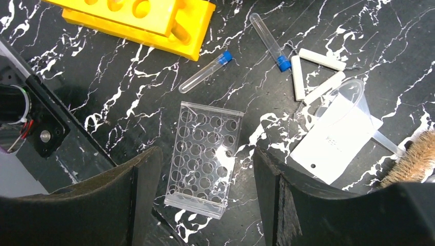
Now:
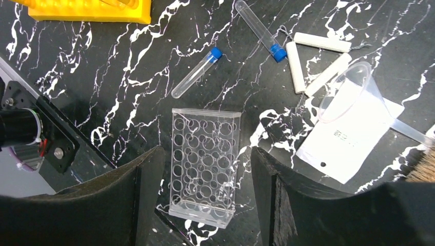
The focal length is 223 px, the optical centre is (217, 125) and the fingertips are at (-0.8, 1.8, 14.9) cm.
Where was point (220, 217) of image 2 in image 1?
[215, 208]
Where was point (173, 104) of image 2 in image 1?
[178, 99]
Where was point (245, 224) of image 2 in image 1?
[236, 218]
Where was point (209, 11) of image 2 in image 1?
[224, 18]
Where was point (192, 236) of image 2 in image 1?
[181, 229]
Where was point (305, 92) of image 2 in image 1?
[304, 100]
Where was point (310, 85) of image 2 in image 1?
[308, 95]
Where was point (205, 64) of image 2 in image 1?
[215, 65]
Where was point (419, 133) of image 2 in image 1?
[393, 144]
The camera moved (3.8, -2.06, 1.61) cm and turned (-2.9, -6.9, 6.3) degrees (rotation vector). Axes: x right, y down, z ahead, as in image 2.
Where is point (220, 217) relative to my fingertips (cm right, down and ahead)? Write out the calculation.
In image 1: (215, 208)
Lens distortion: small
Corrected for the turn = (215, 208) rotated by (2.9, 6.9, -6.3) degrees = (250, 194)
Shift in x = 250 - 220 = 30 px
Pixels from centre = 250 - 217 = 33 px
Depth = (focal length * move right - pixels from centre * move ahead) / shift = (223 * 3.8 - 33 * 1.61) / 30 = (847.4 - 53.13) / 30 = 794.27 / 30 = 26.5 cm
Right of the camera = (x - centre x) * depth / focal length = (220 - 217) * 26.5 / 223 = 0.4 cm
Down from the camera = (y - centre y) * depth / focal length = (217 - 125) * 26.5 / 223 = 10.9 cm
From the fingertips = (right, down, depth) - fingertips = (0.4, 10.9, 26.5) - (-0.8, 1.8, 14.9) = (1.2, 9.1, 11.6) cm
Is that point where the fingertips would close? no
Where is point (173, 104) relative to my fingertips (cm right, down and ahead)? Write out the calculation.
In image 1: (178, 99)
Lens distortion: small
Corrected for the turn = (178, 99) rotated by (2.9, 6.9, -6.3) degrees = (202, 91)
Shift in x = 202 - 173 = 29 px
Pixels from centre = 202 - 217 = -15 px
Depth = (focal length * move right - pixels from centre * move ahead) / shift = (223 * 3.8 - (-15) * 1.61) / 29 = (847.4 - (-24.15)) / 29 = 871.55 / 29 = 30.1 cm
Right of the camera = (x - centre x) * depth / focal length = (173 - 217) * 30.1 / 223 = -5.9 cm
Down from the camera = (y - centre y) * depth / focal length = (104 - 125) * 30.1 / 223 = -2.8 cm
From the fingertips = (right, down, depth) - fingertips = (-5.9, -2.8, 30.1) - (-0.8, 1.8, 14.9) = (-5.1, -4.6, 15.2) cm
Is that point where the fingertips would close? no
